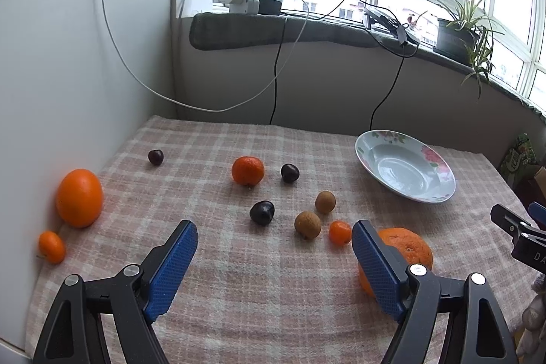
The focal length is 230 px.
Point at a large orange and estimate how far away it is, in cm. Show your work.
Pixel: (248, 169)
Edge pixels: (231, 171), (264, 171)
Size in pixels = 264 − 231 = 33 px
Physical size ≈ 4.0 cm
Distance = focal length × physical size ÷ size in pixels = 230 × 4.0 ÷ 33 = 27.9 cm
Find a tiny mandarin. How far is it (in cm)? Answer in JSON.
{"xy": [340, 232], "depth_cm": 22.6}
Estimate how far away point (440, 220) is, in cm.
26.3
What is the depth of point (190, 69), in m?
0.494
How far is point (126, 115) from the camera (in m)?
0.341
